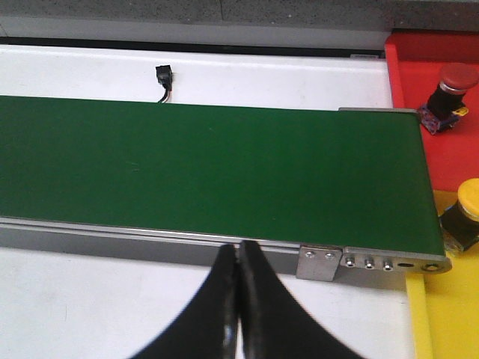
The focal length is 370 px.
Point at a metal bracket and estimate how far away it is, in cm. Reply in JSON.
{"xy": [318, 262], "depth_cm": 30.9}
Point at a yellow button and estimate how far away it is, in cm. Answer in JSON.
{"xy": [468, 192], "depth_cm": 30.3}
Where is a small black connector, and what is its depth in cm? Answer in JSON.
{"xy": [163, 71], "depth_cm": 51.4}
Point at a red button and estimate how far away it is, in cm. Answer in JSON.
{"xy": [459, 76], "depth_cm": 37.9}
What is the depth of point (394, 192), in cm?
31.5
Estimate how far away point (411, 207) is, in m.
0.306
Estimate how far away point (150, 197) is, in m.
0.330
